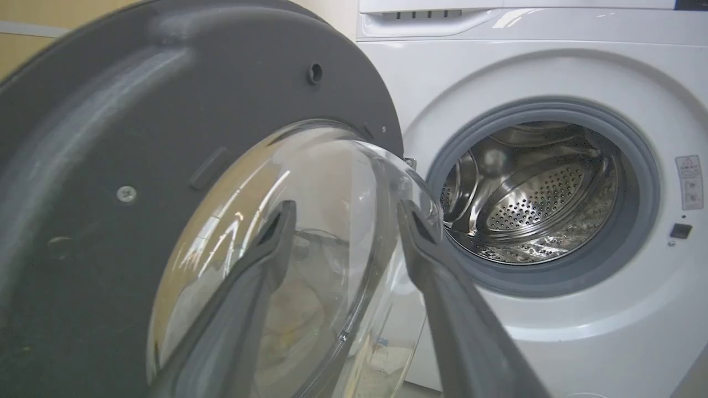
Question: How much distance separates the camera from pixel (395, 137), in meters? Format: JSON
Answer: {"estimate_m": 0.353}

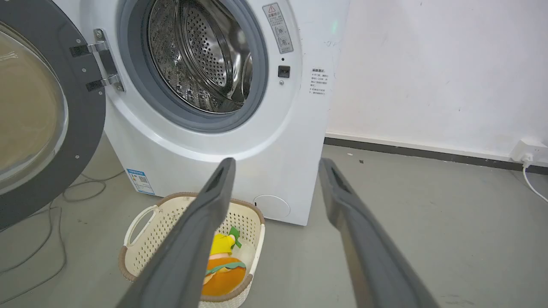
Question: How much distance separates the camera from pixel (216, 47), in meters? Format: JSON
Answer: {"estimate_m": 0.776}

